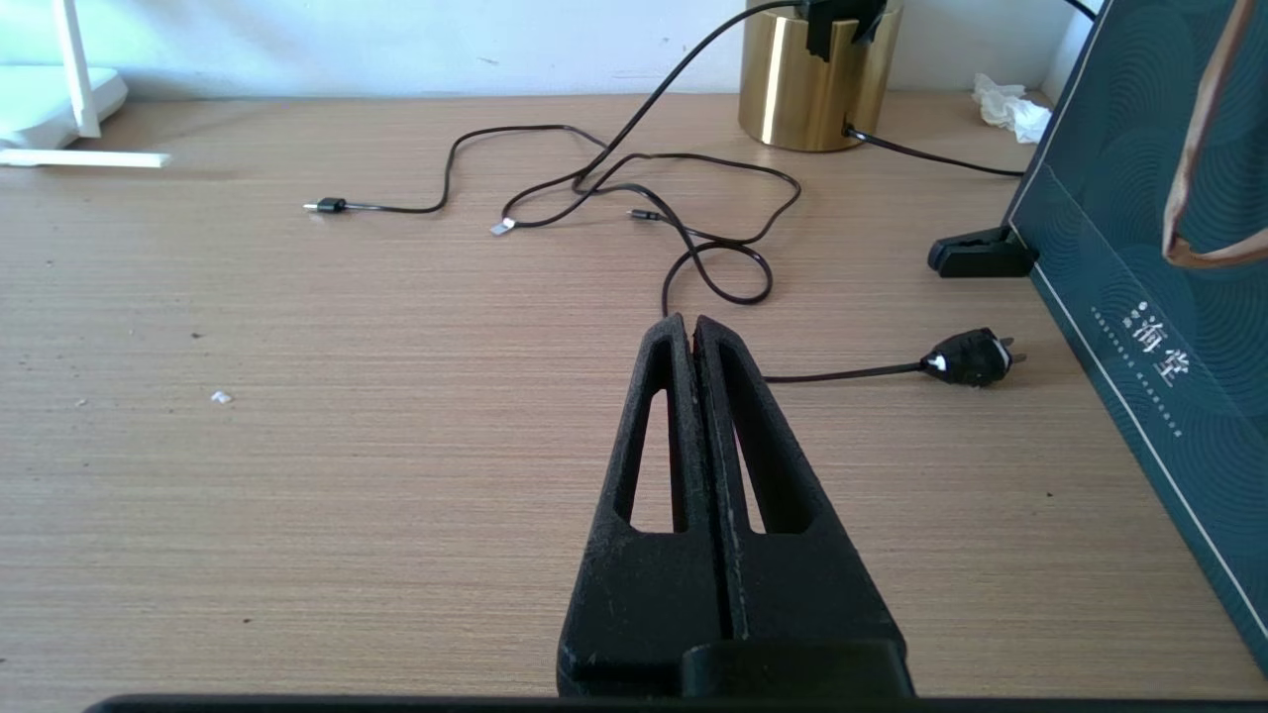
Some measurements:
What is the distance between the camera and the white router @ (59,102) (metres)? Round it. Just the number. 0.54
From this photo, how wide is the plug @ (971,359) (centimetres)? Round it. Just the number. 3
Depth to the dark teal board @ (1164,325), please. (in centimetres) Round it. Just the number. 31
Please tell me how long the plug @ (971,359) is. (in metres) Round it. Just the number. 0.05
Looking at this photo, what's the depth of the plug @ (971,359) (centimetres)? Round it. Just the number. 35
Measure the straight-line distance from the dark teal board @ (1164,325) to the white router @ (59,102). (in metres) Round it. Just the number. 0.80
